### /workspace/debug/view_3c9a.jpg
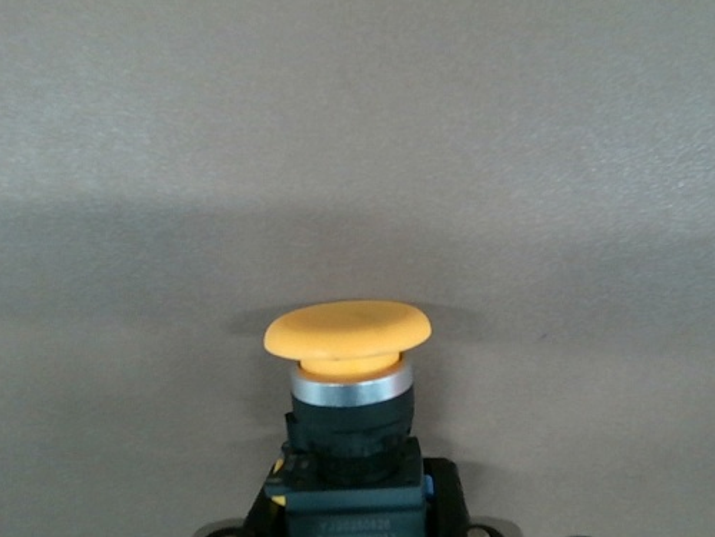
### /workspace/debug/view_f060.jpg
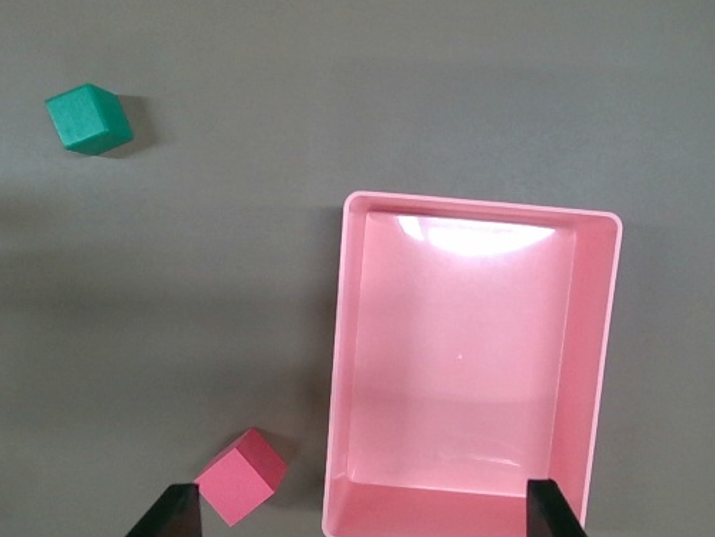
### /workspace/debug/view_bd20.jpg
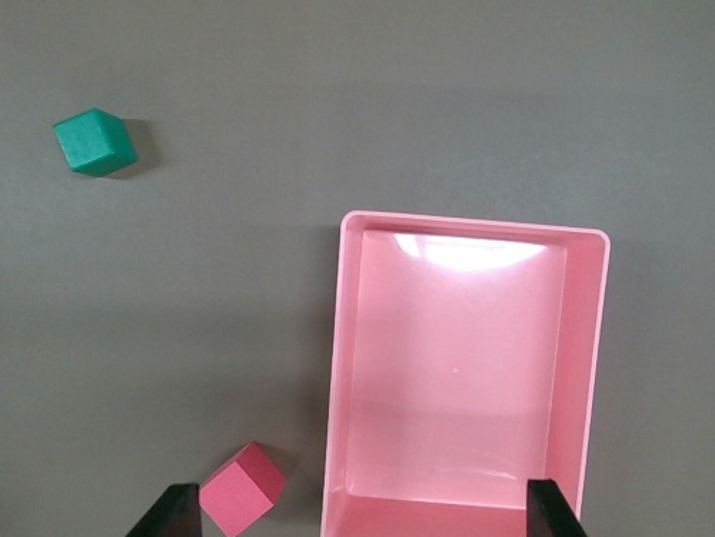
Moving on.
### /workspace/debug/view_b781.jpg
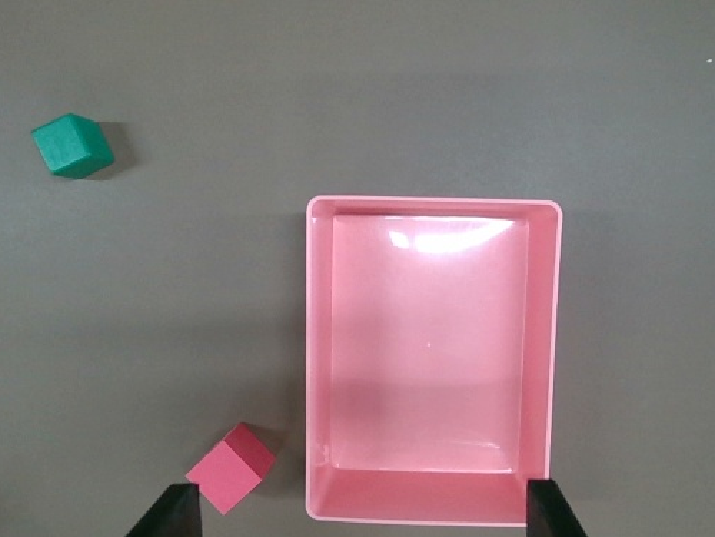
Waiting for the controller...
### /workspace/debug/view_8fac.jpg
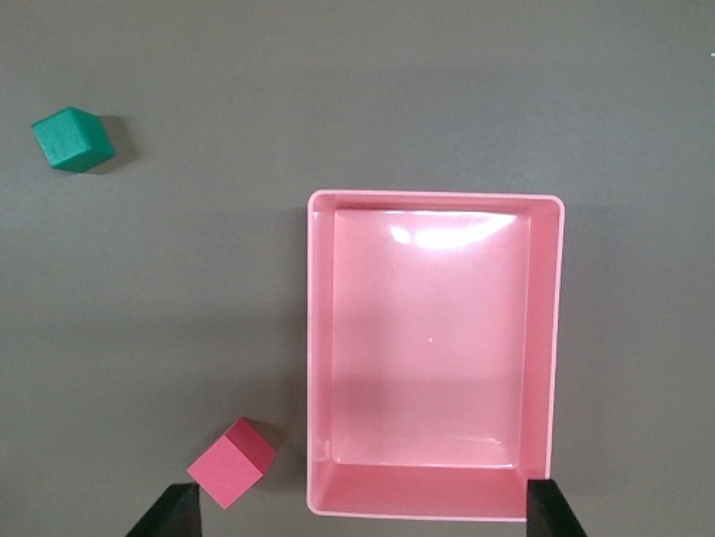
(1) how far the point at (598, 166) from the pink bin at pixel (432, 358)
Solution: 28.1 cm
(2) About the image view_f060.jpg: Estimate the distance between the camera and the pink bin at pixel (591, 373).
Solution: 48.8 cm
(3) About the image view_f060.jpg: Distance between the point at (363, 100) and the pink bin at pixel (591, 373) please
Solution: 34.6 cm
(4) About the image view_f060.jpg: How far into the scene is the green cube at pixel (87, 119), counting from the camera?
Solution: 54.9 cm
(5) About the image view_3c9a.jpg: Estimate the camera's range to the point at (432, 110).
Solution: 14.2 cm
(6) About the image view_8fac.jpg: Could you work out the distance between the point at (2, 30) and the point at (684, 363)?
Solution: 84.6 cm
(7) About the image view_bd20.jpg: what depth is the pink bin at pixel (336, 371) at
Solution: 51.1 cm
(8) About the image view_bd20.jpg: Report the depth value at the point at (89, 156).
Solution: 57.0 cm
